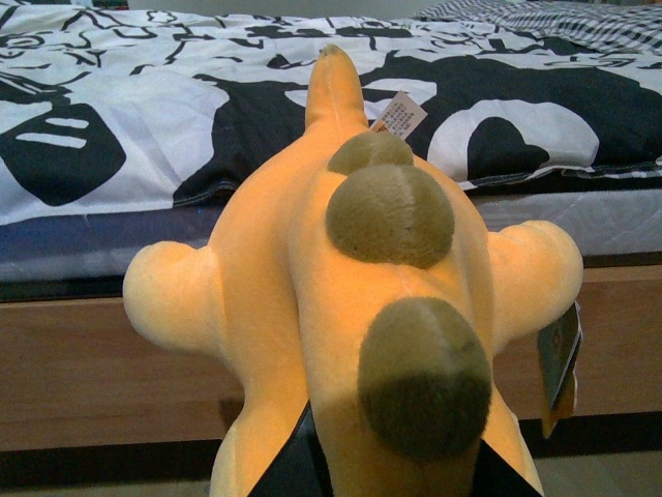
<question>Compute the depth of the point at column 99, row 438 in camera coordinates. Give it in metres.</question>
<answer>0.37 m.</answer>
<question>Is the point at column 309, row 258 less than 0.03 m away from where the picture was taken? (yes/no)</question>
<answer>No.</answer>
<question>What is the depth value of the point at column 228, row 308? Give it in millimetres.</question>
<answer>127 mm or so.</answer>
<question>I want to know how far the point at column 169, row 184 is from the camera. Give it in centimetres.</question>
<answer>About 26 cm.</answer>
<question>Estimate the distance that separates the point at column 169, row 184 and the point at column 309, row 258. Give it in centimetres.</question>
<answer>Just about 22 cm.</answer>
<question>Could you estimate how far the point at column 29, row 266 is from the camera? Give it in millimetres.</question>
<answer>Estimated at 287 mm.</answer>
